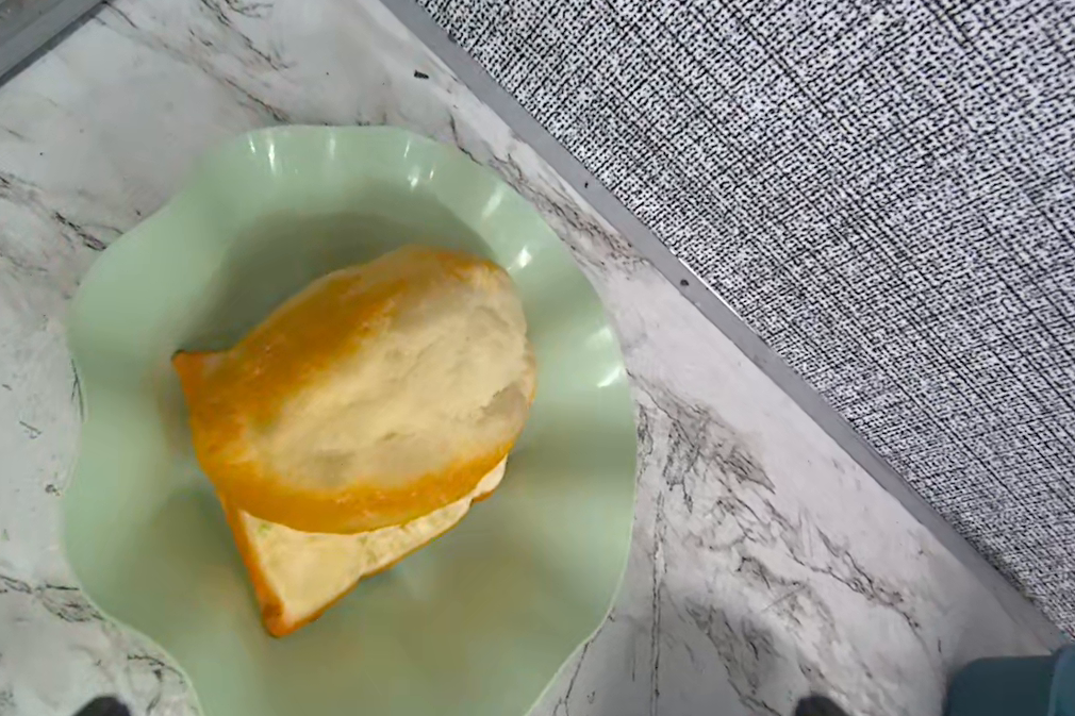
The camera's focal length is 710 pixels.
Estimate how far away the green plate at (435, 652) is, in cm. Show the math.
Actual size ≈ 21.4 cm
Edges: (81, 445), (635, 453)
Size in the image = √((635 − 81)² + (453 − 445)²) = 554 px
Distance = focal length × actual size / size in the image = 710 × 21.4 / 554 = 27.4 cm
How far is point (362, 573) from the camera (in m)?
0.271
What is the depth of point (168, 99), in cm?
32.3
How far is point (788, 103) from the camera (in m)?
0.383
